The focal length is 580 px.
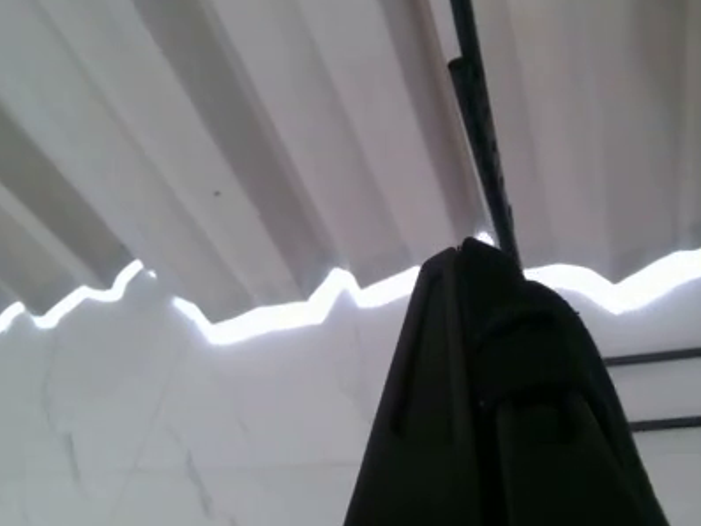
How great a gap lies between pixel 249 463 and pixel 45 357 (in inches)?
30.55

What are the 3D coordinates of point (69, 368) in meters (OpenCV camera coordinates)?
(-0.739, 0.282, 1.593)

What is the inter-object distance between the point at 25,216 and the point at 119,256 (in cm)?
24.5

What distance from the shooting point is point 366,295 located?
1.369 metres

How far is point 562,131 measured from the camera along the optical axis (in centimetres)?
108.2

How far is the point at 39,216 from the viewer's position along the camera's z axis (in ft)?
5.203

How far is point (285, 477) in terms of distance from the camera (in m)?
1.166

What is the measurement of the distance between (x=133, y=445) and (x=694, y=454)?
117.8 centimetres

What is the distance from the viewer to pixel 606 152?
3.549 feet

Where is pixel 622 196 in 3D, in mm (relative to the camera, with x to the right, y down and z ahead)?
(564, -137, 1141)

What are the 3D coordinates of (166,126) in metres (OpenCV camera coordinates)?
(-0.359, -0.269, 1.186)

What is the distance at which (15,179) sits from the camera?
1.494m

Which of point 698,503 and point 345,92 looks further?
point 345,92

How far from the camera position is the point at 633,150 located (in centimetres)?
107.2

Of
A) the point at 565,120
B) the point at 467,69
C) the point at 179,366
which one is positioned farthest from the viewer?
the point at 179,366

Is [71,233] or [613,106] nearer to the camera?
[613,106]

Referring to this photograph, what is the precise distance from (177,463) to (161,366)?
27.6cm

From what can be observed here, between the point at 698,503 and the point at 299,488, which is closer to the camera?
the point at 698,503

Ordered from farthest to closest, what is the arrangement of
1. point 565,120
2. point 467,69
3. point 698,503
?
point 565,120 > point 698,503 > point 467,69

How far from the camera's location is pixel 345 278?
1.421 meters

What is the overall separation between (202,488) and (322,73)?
0.874 metres

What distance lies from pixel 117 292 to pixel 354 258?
0.743m

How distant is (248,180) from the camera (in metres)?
1.256
